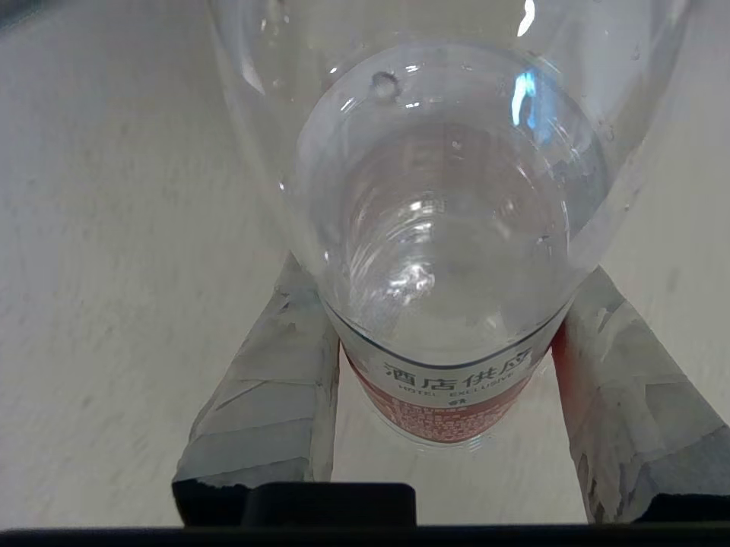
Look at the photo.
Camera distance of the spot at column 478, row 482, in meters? 0.195 meters
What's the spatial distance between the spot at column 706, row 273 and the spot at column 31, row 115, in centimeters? 35.6 centimeters
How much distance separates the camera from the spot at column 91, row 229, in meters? 0.249 meters
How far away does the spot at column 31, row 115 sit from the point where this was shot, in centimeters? 27.7 centimeters
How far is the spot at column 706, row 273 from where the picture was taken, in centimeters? 21.7 centimeters
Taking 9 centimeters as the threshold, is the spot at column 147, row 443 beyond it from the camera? yes
